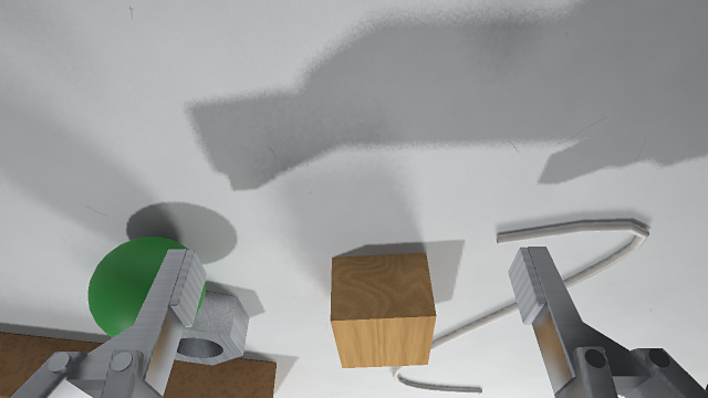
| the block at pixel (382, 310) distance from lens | 16.0 centimetres |
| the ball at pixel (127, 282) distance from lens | 13.8 centimetres |
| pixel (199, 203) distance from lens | 15.1 centimetres |
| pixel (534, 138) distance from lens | 13.1 centimetres |
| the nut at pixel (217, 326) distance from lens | 18.9 centimetres |
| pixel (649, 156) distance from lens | 13.7 centimetres |
